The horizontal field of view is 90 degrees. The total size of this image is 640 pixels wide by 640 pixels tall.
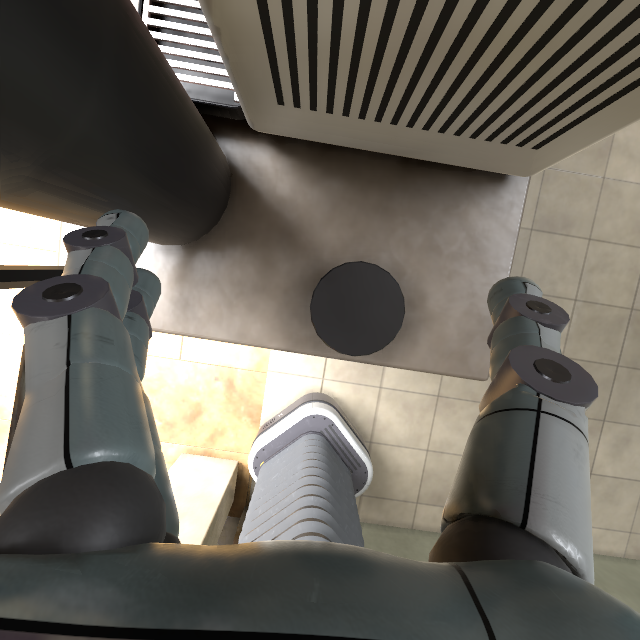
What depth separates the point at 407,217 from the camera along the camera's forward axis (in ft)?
1.193

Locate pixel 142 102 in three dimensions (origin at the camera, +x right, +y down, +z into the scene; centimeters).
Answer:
(-9.5, -11.6, 17.1)

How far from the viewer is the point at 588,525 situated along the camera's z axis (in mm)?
52

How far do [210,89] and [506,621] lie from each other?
0.424 metres

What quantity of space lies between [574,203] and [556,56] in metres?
1.843

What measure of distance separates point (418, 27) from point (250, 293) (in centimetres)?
26.9

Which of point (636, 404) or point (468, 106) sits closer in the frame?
point (468, 106)

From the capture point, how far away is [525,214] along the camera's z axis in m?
1.582

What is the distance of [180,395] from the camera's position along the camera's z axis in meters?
1.646

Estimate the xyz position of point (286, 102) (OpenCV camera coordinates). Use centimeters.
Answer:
(-2.8, -18.3, 27.0)

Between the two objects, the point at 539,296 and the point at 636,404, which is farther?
the point at 636,404

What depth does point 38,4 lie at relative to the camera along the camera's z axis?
11.8cm

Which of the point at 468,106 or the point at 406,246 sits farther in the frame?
the point at 406,246

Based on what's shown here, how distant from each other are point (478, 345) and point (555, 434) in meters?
0.348

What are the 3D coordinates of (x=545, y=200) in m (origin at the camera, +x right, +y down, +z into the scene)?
(1.109, -0.588, 1.576)

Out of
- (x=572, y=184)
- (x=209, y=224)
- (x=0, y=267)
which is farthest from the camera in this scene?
(x=572, y=184)

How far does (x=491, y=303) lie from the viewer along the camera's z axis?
0.122m

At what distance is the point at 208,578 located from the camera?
0.031m

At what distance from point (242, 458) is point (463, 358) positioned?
158.0 centimetres

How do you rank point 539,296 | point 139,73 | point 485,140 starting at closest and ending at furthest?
point 539,296, point 139,73, point 485,140

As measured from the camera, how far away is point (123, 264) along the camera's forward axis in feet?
0.298

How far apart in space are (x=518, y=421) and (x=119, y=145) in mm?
212

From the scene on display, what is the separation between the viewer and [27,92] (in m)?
0.125
